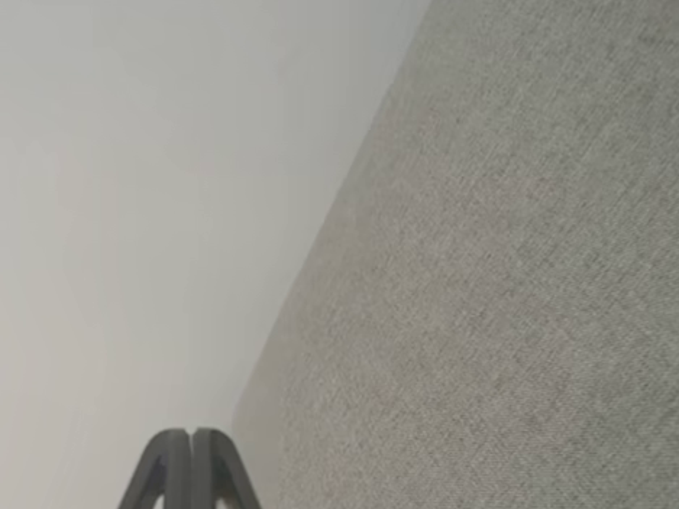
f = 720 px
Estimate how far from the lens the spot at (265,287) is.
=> I'd say 58.9 cm.
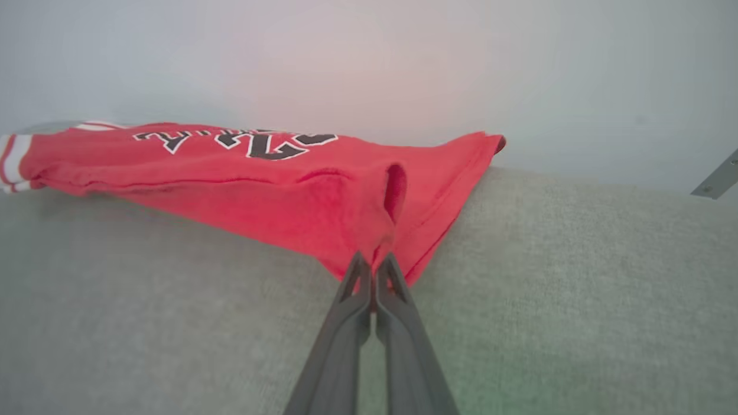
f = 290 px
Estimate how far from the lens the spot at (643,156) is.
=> I'd say 33.0 cm.
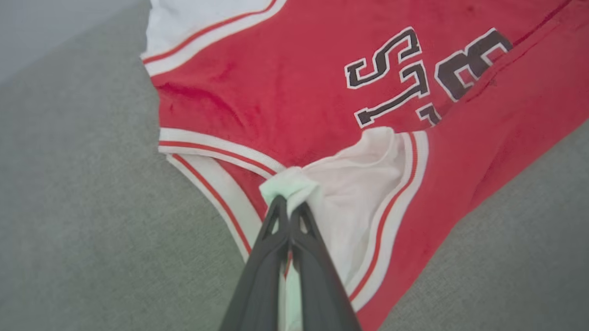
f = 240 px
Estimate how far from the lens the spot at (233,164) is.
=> I'd say 18.5 cm.
